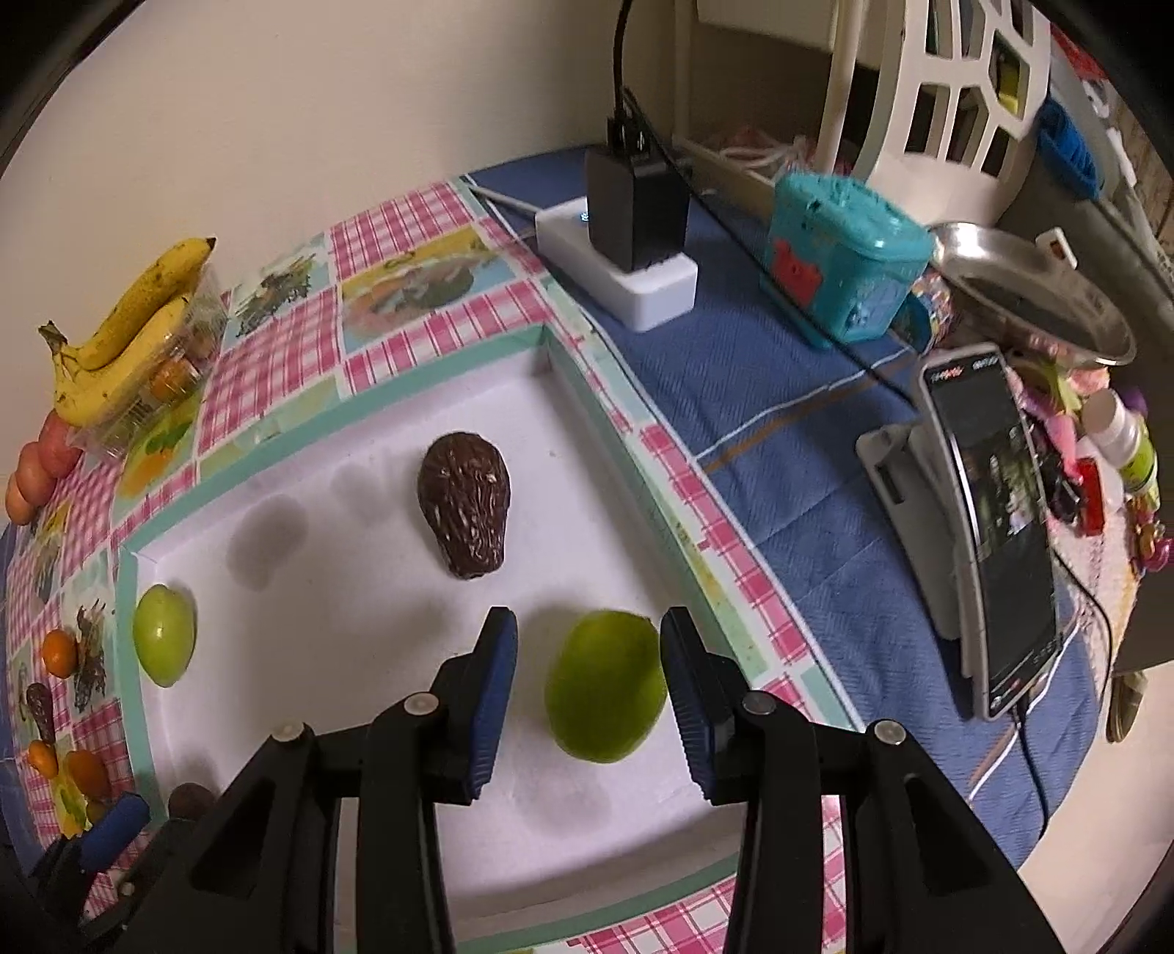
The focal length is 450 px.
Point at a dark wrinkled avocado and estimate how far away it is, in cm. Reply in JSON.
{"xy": [462, 485], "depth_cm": 16.0}
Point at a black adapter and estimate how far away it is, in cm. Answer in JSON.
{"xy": [637, 203], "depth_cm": 17.5}
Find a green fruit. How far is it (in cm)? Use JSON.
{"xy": [605, 684], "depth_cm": 12.5}
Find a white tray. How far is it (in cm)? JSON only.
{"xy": [332, 610], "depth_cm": 17.2}
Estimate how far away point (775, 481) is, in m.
0.187
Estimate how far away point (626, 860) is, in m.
0.126
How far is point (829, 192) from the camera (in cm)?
17.1
